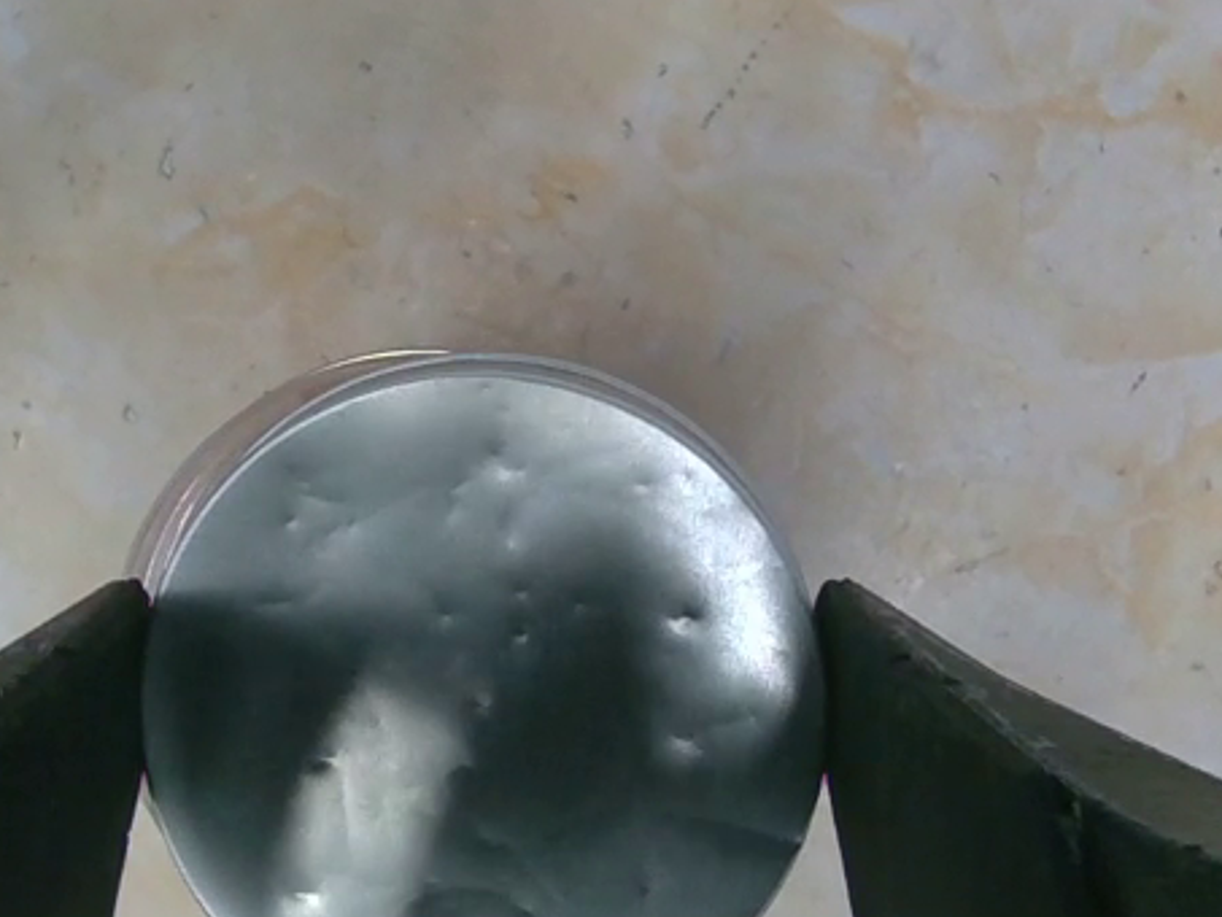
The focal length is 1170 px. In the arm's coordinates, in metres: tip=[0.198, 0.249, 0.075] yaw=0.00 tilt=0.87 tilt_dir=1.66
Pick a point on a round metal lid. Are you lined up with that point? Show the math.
Round metal lid: at (484, 710)
Going straight down, the gripper lands at: (490, 608)
Gap right in the image ≈ 0.001 m
Gap up in the image ≈ -0.010 m
Image right, in the arm's axes = (cos(yaw), sin(yaw)) = (cos(0.00), sin(0.00)) = (1.000, 0.000)
Image up, in the arm's axes = (-sin(yaw), cos(yaw)) = (0.000, 1.000)
Move = gap right × image right + gap up × image up = 0.001 × (1.000, 0.000) + (-0.010) × (0.000, 1.000) = (0.001, -0.010) m
Target = tip + move = (0.198, 0.249) + (0.001, -0.010) = (0.199, 0.239) m
Length of the move = √(0.001² + (-0.010)²) = 0.010 m
Lined up (within 0.02 m)? 0.010 < 0.02, so yes
